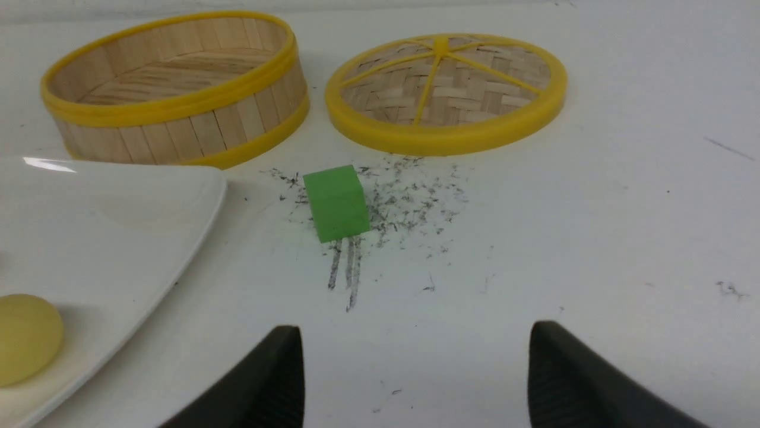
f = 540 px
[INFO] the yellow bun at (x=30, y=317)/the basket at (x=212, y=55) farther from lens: basket
